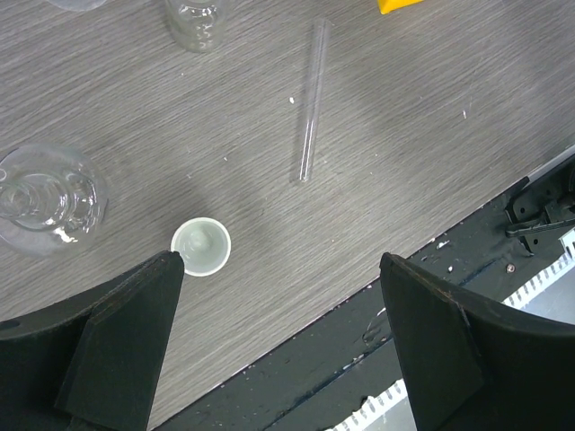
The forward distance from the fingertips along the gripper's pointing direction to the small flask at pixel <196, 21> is 18.8 cm.
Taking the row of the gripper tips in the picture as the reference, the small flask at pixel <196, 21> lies above it.
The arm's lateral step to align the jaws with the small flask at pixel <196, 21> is 6.1 cm left.
